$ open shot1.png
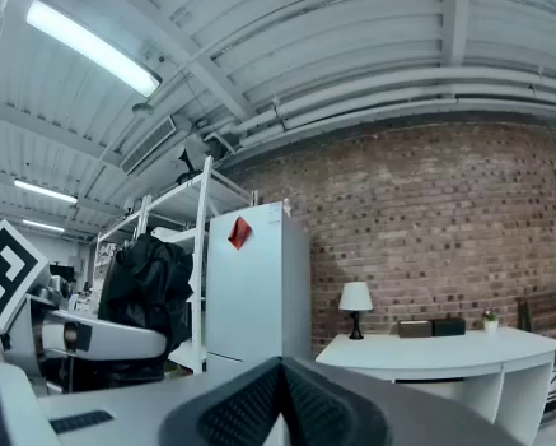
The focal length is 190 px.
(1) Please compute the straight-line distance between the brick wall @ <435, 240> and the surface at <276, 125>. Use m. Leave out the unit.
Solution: 1.64
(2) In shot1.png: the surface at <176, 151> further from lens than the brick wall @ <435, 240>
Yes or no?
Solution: Yes.
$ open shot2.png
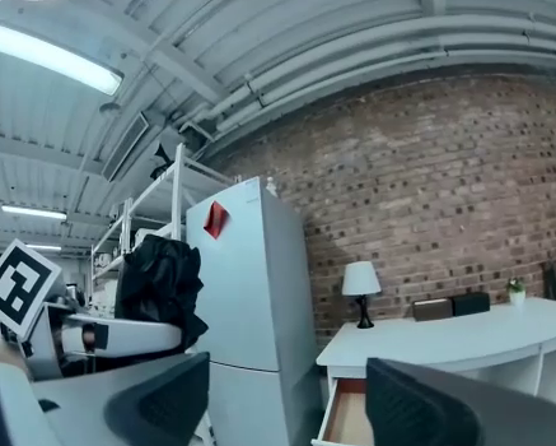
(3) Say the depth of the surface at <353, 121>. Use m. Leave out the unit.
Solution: 1.39
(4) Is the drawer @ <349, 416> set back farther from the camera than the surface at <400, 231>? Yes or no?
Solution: No.
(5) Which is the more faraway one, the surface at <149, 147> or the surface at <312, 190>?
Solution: surface at <149, 147>
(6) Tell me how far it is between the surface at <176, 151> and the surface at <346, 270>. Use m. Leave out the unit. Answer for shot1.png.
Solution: 2.11
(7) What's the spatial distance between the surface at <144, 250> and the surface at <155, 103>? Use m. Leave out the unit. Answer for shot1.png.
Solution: 2.46
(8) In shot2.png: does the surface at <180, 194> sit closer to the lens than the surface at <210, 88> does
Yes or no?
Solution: Yes.
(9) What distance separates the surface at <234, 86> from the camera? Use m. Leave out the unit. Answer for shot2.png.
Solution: 1.76
